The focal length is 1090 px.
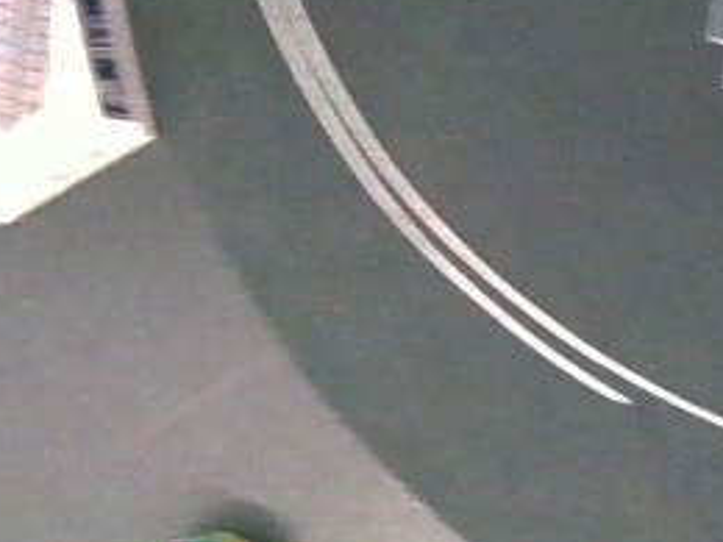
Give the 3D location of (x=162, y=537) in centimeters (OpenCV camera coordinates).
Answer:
(-5.1, 6.9, 29.2)

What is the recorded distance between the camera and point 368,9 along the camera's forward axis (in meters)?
0.25

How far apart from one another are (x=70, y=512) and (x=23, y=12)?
0.13 meters

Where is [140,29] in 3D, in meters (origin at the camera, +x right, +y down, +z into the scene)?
(-0.056, -0.063, 0.293)

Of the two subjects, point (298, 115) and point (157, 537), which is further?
point (157, 537)

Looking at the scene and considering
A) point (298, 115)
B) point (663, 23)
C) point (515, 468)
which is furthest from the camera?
point (298, 115)

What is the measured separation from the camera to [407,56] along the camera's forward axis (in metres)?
0.24

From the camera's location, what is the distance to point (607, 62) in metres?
0.21

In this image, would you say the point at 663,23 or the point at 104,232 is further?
the point at 104,232

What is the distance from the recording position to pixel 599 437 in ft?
0.69

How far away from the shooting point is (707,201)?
0.20 metres

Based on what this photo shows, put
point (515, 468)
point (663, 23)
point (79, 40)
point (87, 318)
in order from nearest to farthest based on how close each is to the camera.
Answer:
1. point (663, 23)
2. point (515, 468)
3. point (79, 40)
4. point (87, 318)

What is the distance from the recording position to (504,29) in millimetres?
225

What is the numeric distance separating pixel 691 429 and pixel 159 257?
0.15 metres

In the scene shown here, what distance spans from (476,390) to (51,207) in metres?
0.15

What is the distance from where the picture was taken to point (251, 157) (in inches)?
10.60

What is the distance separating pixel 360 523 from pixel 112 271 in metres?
0.10

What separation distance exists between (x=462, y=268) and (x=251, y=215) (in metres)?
0.06

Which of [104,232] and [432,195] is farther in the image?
[104,232]

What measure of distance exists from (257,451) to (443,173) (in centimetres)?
8.5

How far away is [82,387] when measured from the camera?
12.21 inches

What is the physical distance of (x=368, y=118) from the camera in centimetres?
24.7

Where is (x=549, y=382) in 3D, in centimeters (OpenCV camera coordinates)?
(3.8, 2.3, 21.8)
